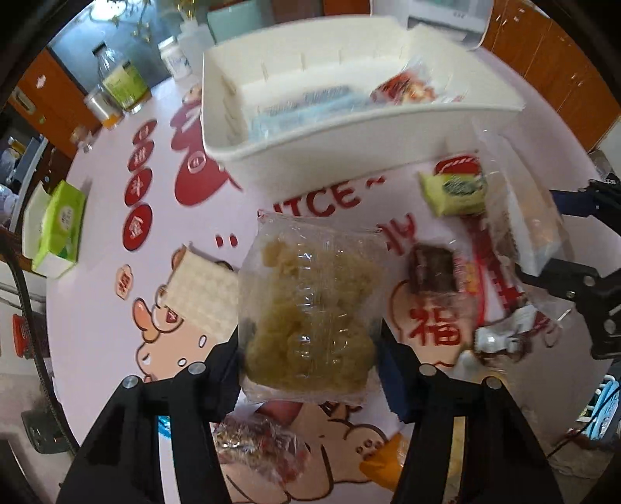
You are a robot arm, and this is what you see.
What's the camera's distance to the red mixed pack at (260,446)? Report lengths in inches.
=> Roughly 5.3in
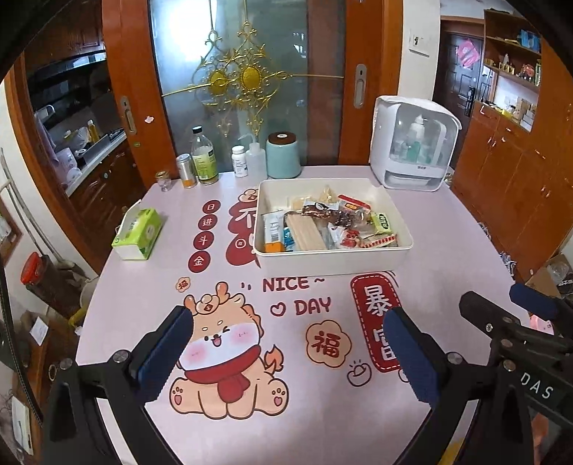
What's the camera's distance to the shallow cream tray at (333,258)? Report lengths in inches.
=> Roughly 16.1in
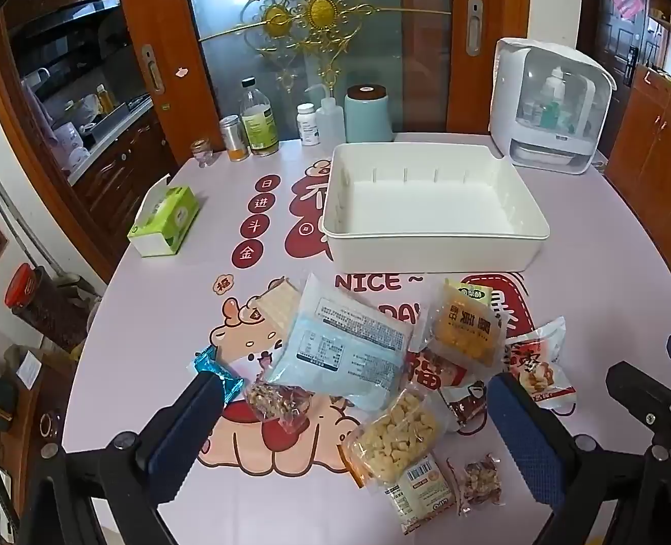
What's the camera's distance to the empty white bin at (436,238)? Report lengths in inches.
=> Roughly 14.7in
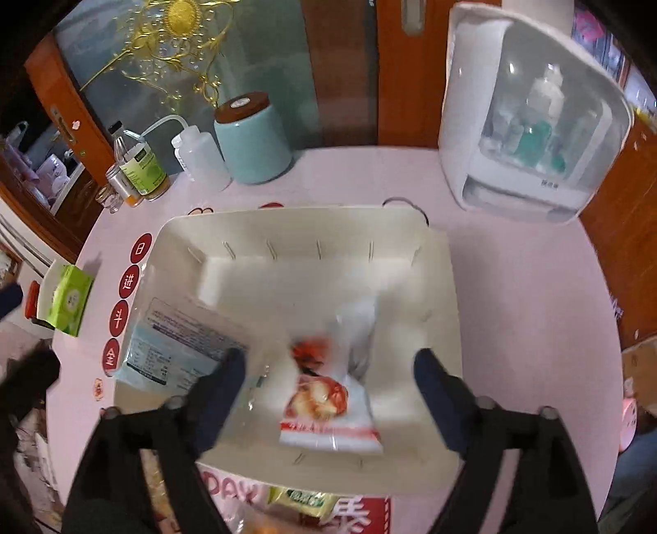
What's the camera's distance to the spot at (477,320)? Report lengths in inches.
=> Roughly 10.0in
